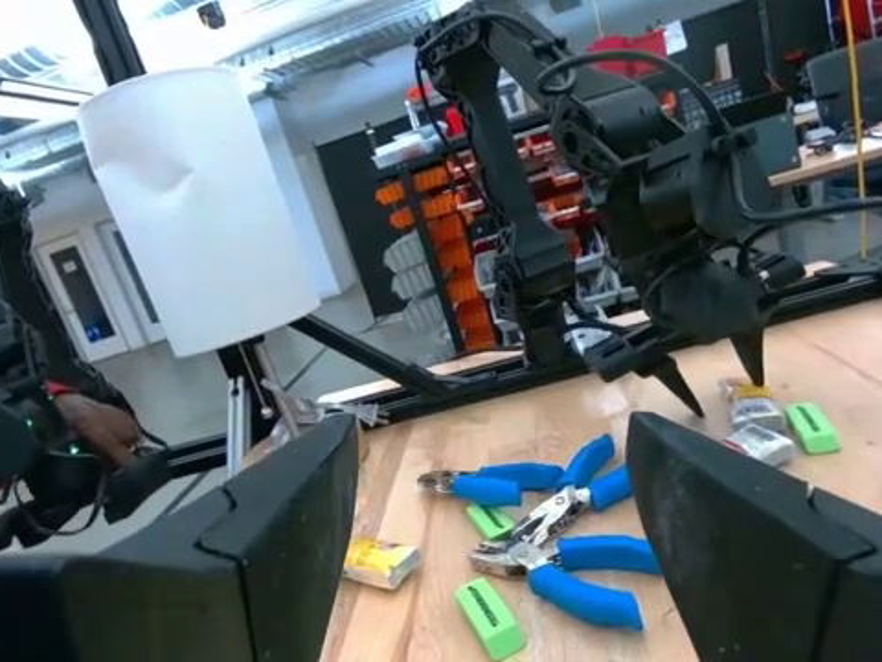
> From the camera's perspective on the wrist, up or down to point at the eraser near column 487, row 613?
down
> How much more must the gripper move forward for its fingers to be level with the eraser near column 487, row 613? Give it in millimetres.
175
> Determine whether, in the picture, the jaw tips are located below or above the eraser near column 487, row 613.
above
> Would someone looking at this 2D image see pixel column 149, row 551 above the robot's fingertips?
no
